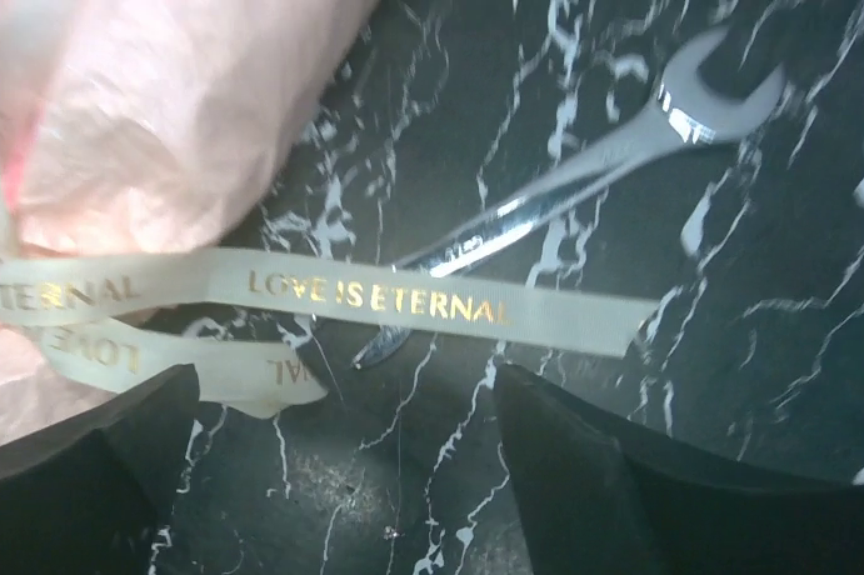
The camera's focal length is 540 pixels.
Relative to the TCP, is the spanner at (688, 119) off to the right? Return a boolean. true
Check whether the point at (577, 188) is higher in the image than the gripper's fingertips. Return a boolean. true
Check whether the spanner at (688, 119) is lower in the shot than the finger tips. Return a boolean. false
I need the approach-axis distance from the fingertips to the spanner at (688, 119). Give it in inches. 5.0in
